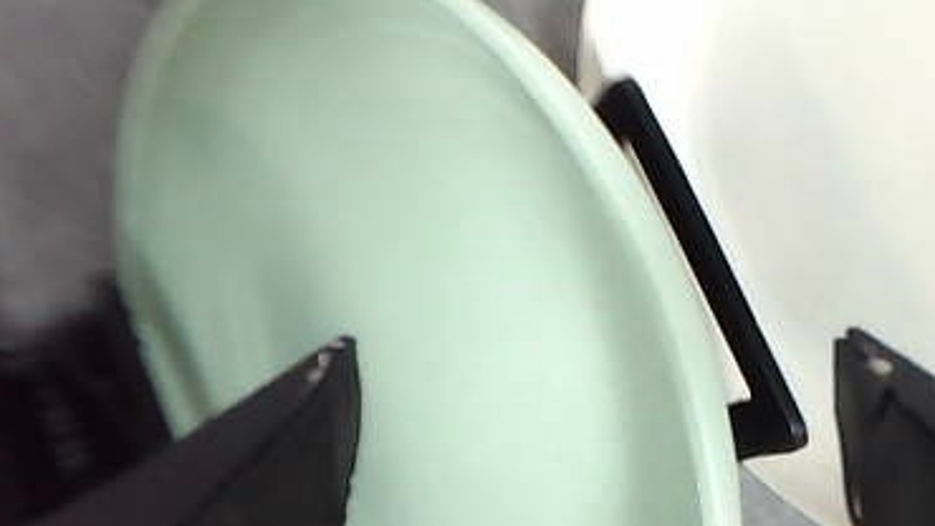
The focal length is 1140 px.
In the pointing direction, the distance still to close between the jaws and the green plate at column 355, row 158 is 13.1 centimetres.
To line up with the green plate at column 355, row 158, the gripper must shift left.
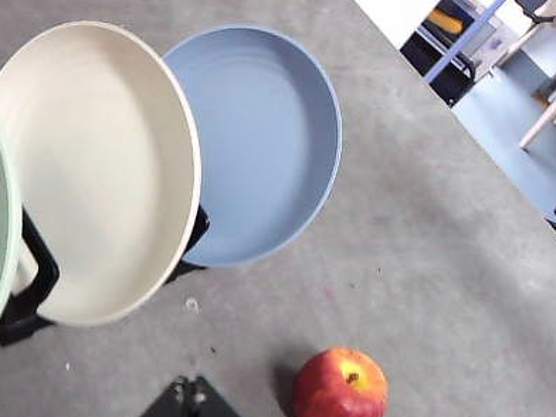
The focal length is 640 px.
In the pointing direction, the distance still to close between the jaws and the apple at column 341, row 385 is 32.4 centimetres.
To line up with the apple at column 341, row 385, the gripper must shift right.
